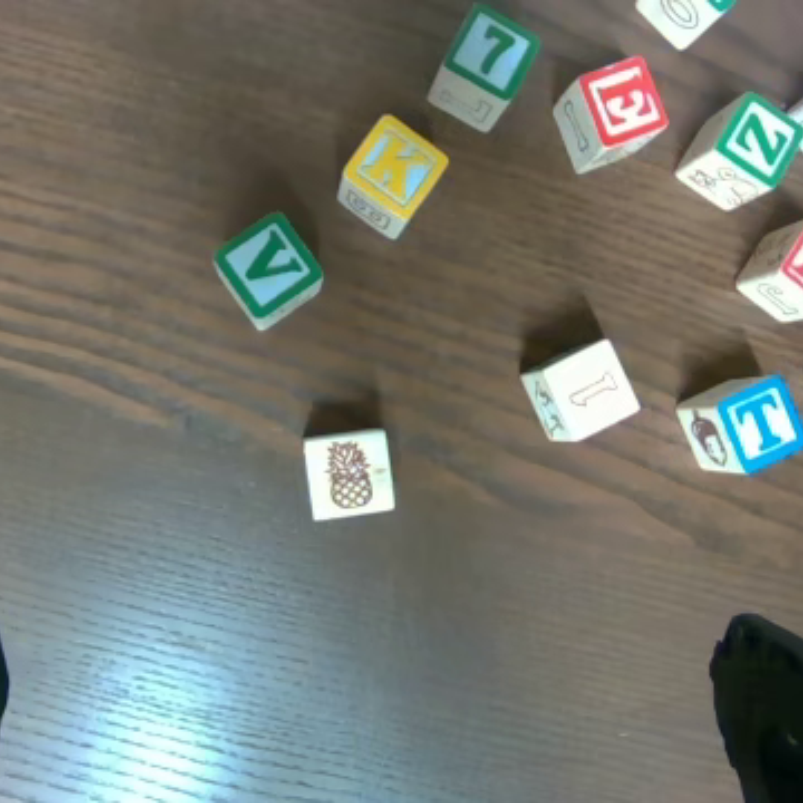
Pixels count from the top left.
**Question:** Someone faces the lens and wants the yellow-faced cube at (395, 168). Starting from the red-faced cube at (612, 119), which way should they reach, their right or left?
**Answer:** right

**Question:** For someone standing across from the camera and looking straight back at it, is the red-faced cube at (612, 119) to the right or left of the yellow-faced cube at (395, 168)?
**Answer:** left

